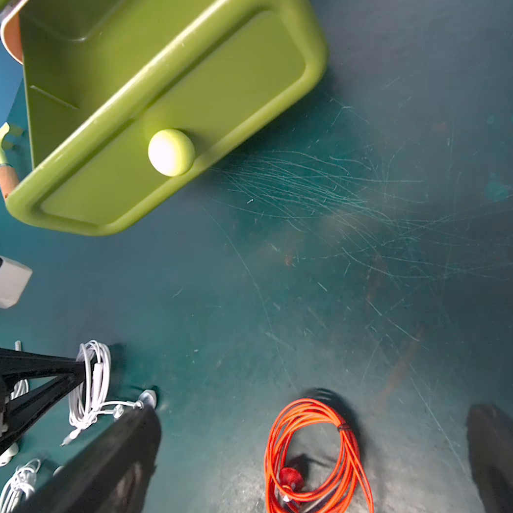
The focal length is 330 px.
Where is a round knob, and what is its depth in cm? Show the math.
Position in the image: (171, 151)
Endpoints: (148, 152), (194, 152)
Span in the image = 194 - 148 = 46 px
Real span ≈ 2.4 cm
Distance = focal length · real span / span in the image = 330 · 2.4 / 46 = 17.2 cm
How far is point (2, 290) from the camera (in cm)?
23.6
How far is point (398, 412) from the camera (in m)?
0.187
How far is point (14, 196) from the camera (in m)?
0.182
